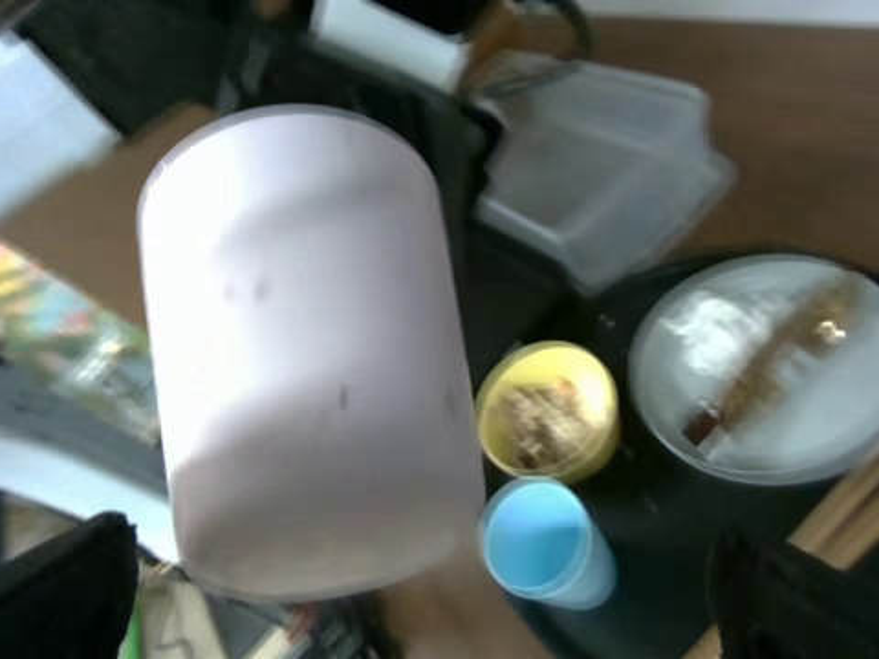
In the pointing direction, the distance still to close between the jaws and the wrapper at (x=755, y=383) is 30cm.
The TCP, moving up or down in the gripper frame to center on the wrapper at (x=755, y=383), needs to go 14cm down.
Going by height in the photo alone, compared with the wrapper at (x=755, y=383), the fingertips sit lower.
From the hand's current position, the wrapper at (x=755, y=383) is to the right.
